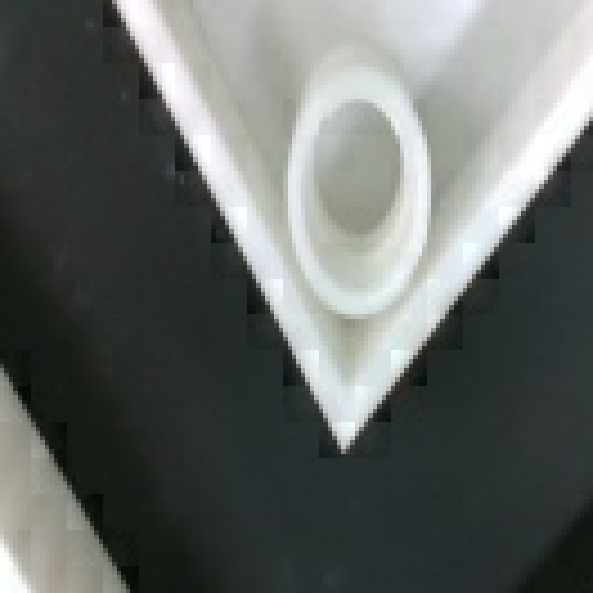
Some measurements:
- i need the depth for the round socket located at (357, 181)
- 185 mm
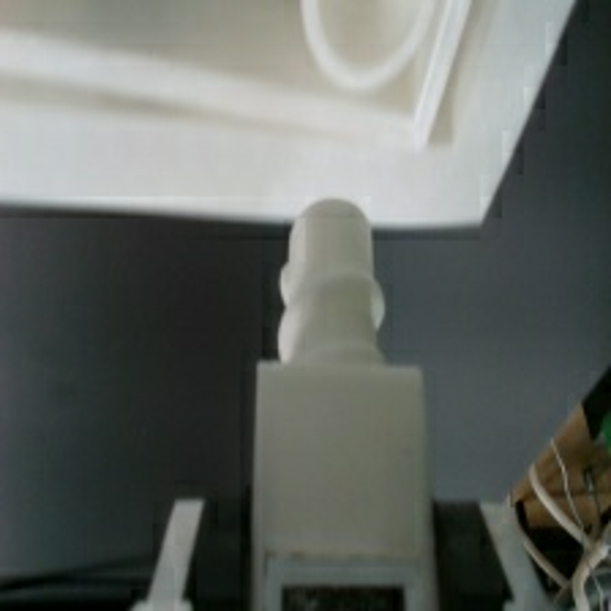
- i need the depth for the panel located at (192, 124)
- 123 mm
